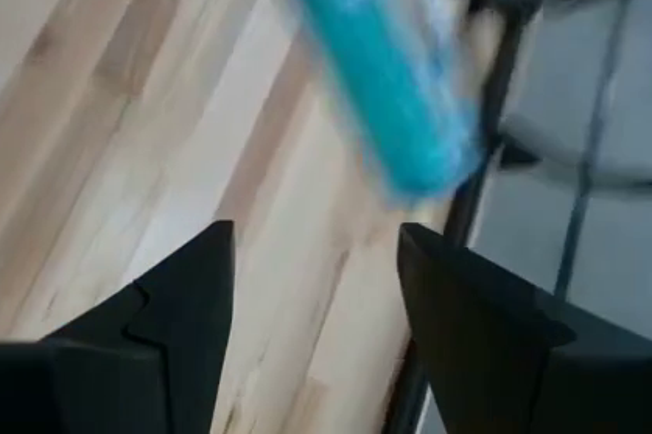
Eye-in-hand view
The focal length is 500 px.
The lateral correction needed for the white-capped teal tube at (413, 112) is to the right.
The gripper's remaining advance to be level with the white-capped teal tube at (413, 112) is 1.5 cm.
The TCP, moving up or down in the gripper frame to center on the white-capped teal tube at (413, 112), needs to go 2.4 cm up.
